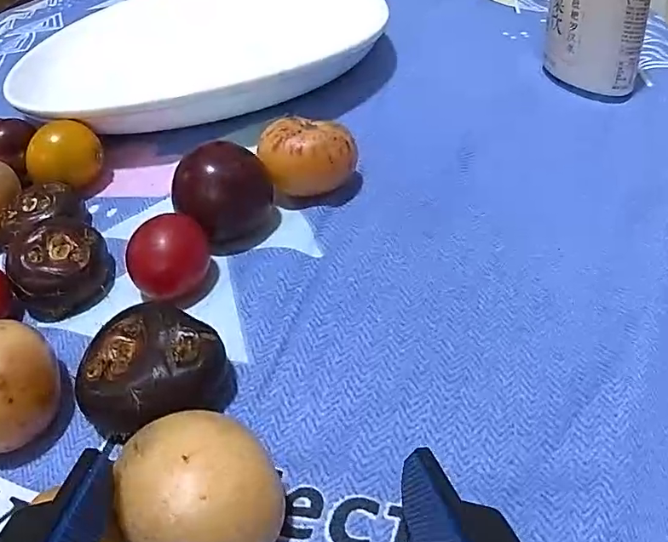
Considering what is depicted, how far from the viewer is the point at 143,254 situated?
0.170m

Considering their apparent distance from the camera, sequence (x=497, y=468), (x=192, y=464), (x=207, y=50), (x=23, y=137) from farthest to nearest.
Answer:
(x=207, y=50) → (x=23, y=137) → (x=497, y=468) → (x=192, y=464)

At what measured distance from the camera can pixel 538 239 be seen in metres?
0.199

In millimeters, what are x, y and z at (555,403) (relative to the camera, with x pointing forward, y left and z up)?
(146, -68, -38)

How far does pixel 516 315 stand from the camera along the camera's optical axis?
0.564 feet

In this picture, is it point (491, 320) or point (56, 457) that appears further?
point (491, 320)

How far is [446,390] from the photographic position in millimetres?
151

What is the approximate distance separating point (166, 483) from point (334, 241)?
11.9 cm

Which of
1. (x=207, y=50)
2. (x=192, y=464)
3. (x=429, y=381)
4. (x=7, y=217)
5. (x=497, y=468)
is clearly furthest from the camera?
(x=207, y=50)

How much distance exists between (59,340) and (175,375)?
0.068m

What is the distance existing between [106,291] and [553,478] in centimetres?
16.9

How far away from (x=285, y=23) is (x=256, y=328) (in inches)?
11.22

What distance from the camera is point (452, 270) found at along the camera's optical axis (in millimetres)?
188

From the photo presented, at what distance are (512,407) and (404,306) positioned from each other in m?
0.051

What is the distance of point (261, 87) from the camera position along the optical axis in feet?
0.775

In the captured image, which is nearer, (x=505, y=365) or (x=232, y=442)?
(x=232, y=442)

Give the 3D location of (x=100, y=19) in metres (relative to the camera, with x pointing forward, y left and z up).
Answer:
(0.369, 0.183, 0.215)

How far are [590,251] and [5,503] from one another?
0.745ft

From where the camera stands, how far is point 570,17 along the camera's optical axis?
0.265m

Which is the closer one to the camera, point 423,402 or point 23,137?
point 423,402

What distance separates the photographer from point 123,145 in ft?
0.875

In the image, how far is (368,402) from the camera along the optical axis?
15.1 centimetres

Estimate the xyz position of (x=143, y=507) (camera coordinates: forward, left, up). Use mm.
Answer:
(103, 42, -53)
